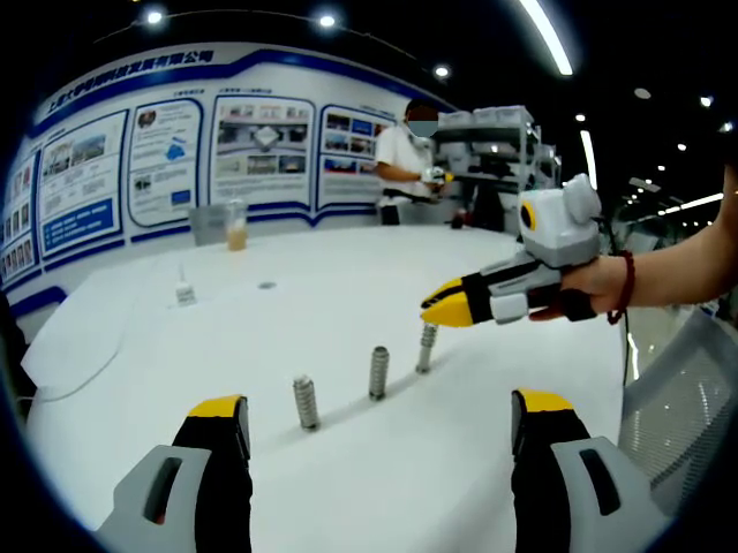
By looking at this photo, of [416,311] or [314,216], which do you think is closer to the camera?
[416,311]

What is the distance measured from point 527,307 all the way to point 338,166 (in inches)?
95.79

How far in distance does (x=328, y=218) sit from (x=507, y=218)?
5.909 feet

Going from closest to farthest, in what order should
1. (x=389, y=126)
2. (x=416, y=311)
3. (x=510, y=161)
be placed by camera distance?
(x=416, y=311) → (x=389, y=126) → (x=510, y=161)

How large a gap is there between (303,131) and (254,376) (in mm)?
2287

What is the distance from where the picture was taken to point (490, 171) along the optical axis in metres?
2.01

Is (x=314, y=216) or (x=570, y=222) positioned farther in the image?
(x=314, y=216)

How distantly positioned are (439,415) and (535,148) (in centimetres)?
340.6

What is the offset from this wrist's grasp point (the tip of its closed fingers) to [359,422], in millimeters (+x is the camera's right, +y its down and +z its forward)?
(-18, 65, 74)

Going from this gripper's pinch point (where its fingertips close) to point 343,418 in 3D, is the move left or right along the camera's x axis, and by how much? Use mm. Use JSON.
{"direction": "left", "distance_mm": 32}

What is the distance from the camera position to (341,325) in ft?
1.13

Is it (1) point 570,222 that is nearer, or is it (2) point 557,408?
(2) point 557,408

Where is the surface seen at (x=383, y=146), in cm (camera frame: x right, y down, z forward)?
(5.1, -85.1, 137.0)

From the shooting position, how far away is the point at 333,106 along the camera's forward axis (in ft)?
6.36

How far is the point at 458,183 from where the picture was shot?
2860 mm

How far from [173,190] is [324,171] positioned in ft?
4.69

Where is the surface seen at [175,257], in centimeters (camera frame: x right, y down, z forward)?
(-69.6, -8.7, 64.1)

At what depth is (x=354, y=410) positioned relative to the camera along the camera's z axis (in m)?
0.20

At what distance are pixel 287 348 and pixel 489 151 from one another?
13.317ft

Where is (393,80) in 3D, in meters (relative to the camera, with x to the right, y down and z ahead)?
(0.220, -2.404, 2.164)

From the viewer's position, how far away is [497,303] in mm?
179

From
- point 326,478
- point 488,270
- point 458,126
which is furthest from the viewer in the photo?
point 458,126

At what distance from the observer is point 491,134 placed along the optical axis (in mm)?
2049

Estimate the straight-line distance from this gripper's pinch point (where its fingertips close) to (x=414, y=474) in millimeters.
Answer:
93

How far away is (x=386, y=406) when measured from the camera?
0.21 metres

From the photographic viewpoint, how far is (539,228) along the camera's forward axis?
0.17 m

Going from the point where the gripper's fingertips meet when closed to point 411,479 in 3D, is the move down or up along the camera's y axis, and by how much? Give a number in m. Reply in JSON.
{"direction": "down", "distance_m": 0.087}
